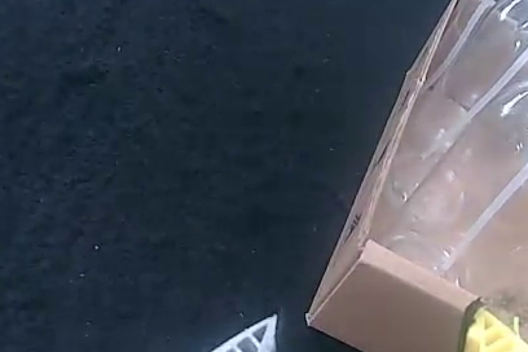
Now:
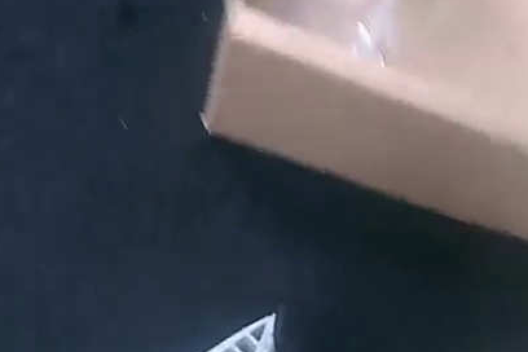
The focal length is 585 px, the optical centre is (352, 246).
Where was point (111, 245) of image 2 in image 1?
out of view
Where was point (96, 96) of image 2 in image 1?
[222, 285]
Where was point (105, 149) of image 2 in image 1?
[223, 331]
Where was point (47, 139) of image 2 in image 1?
[178, 317]
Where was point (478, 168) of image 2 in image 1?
out of view
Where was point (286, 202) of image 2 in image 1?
out of view
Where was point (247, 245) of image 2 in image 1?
out of view
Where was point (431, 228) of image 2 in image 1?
out of view
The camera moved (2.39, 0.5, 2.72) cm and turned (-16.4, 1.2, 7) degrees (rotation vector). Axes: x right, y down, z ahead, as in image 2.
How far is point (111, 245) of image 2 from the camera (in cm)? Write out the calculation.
Match in image 1: out of view, so can't triangulate
Depth by eye ~ 16.3 cm
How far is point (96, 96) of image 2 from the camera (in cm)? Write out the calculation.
Match in image 1: (222, 285)
Lens distortion: small
With the camera's turn undone = (222, 285) rotated by (16.4, -1.2, -7) degrees = (202, 133)
Parallax in x = 202 - 96 = 106 px
Pixels from centre = 202 - 352 = -150 px
Depth = (focal length * move right - pixels from centre * move ahead) / parallax = (585 * 2.39 - (-150) * 2.72) / 106 = (1398.15 - (-408)) / 106 = 1806.15 / 106 = 17.0 cm
